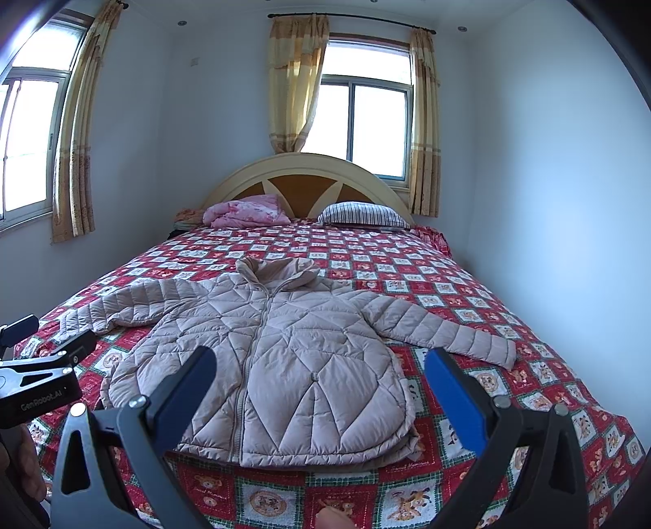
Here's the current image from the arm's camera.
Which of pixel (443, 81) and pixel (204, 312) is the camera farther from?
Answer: pixel (443, 81)
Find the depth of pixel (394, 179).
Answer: around 2.02 meters
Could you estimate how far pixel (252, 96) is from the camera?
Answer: around 1.74 meters
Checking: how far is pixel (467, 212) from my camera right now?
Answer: around 1.98 meters
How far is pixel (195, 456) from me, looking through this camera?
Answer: around 0.23 meters
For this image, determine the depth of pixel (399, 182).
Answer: around 2.01 meters
